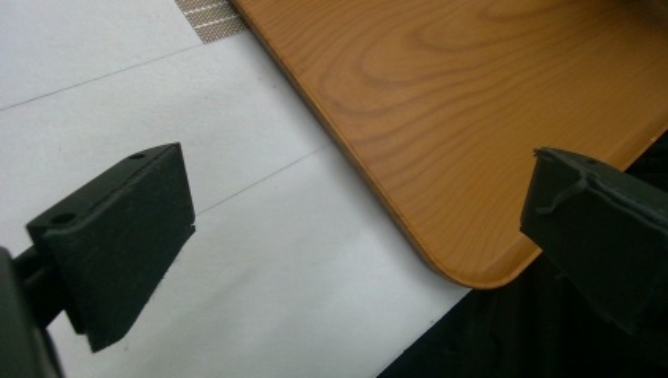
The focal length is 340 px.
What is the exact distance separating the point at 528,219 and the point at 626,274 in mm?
28

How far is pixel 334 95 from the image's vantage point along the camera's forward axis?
202mm

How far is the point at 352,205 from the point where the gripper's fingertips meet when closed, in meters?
0.074

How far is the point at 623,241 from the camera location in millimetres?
62

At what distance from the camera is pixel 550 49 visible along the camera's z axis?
26.1cm

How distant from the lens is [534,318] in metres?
0.182

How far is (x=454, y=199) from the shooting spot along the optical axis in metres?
0.192

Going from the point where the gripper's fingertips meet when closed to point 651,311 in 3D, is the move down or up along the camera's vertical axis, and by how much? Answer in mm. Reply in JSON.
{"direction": "down", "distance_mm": 26}

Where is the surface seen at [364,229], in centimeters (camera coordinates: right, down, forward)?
(1.6, 2.1, 17.7)

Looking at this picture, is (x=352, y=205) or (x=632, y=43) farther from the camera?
(x=632, y=43)

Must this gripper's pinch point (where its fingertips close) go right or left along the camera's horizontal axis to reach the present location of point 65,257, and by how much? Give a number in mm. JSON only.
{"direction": "left", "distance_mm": 47}

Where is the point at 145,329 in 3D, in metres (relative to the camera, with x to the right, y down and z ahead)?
(-0.077, 0.057, 0.138)

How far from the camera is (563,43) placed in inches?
10.52

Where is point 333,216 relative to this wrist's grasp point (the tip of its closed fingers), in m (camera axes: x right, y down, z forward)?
(-0.005, 0.019, 0.068)

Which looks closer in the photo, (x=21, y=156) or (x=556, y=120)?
(x=21, y=156)

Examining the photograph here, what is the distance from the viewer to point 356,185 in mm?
186

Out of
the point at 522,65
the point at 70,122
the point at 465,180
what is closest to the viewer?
the point at 70,122

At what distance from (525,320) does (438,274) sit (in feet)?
0.178

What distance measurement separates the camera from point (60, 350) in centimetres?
12.5

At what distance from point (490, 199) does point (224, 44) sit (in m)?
0.181

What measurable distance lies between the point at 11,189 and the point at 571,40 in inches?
14.60

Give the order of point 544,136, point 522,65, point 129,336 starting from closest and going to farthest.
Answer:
1. point 129,336
2. point 544,136
3. point 522,65

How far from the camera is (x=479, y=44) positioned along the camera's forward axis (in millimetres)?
245

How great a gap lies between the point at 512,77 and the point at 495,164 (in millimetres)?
76

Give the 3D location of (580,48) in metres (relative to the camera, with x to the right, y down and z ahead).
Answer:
(0.196, -0.113, 0.270)

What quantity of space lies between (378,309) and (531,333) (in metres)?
0.087

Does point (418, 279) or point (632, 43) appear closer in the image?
point (418, 279)
